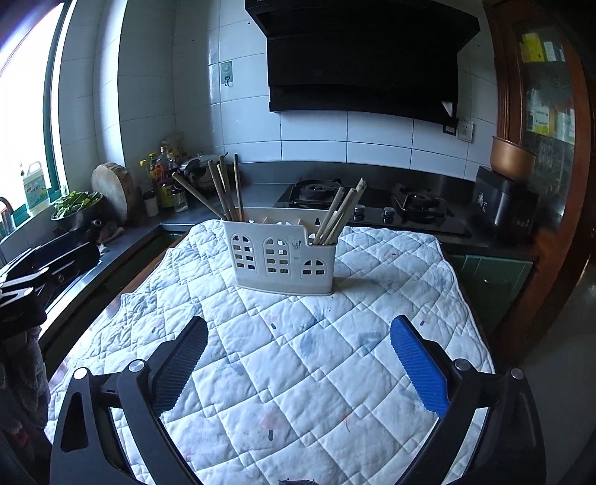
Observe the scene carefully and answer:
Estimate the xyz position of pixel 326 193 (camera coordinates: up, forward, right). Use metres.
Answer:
(0.236, 0.861, 0.114)

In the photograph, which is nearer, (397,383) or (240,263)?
(397,383)

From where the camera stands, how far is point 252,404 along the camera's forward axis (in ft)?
0.790

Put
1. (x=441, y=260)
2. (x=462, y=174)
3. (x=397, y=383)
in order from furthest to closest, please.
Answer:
(x=462, y=174) > (x=441, y=260) > (x=397, y=383)

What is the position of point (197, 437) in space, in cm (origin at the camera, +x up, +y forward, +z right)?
(-22.2, 19.2, -12.0)

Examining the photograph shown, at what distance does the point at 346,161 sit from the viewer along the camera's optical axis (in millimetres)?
1044

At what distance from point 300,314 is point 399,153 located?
38.07 inches

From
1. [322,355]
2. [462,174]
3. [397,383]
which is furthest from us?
[462,174]

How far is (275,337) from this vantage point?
0.340 metres

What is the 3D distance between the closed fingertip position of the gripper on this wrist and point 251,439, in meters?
0.198

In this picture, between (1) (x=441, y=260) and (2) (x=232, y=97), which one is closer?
(1) (x=441, y=260)

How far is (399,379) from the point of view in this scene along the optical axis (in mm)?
258

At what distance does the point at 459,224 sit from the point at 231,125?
3.823 ft

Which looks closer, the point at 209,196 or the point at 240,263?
the point at 240,263

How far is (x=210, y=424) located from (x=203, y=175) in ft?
3.271

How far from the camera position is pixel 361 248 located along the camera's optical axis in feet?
1.785

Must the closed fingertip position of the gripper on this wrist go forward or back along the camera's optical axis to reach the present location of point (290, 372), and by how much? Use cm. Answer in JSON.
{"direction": "forward", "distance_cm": 15.4}

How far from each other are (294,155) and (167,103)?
2.692 feet

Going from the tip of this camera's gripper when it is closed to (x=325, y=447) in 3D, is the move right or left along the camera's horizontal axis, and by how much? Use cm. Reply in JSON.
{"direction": "right", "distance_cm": 3.1}

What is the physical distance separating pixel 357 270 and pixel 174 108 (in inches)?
52.93

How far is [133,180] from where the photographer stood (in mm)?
858

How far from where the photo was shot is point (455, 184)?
0.933 metres

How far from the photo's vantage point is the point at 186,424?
0.205 m

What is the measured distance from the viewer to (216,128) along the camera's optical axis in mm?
1058

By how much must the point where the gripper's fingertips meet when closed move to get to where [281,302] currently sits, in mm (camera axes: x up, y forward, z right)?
(-49, 276, -29)

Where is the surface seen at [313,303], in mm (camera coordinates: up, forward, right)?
(-87, 395, 30)

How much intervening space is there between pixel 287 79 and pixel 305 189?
52.6cm
